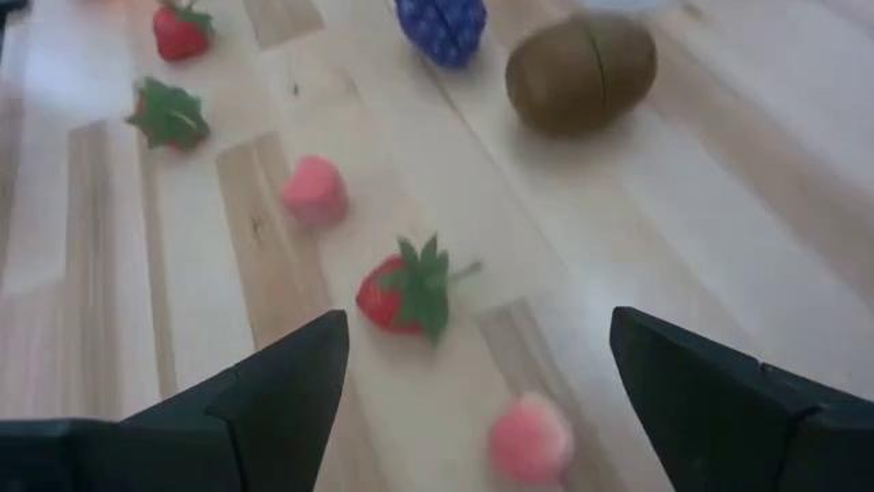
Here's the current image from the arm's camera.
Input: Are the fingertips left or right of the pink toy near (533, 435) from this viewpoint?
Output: left
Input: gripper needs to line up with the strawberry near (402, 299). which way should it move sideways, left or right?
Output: left
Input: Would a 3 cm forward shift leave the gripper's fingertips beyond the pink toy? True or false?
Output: true
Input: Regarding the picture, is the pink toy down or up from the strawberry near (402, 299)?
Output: down
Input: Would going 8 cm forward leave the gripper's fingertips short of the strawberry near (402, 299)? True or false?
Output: false
